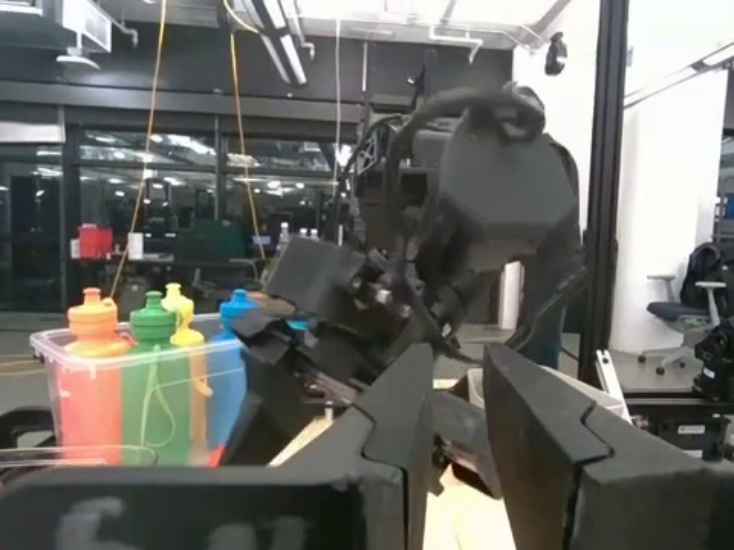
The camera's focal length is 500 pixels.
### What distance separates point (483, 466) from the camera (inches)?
7.9 in

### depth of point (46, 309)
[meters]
4.591 m

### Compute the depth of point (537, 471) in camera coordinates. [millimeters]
71 mm

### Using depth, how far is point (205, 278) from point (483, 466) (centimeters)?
392.2 cm

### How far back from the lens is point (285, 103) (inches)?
169.7 in

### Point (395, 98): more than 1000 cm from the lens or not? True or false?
false

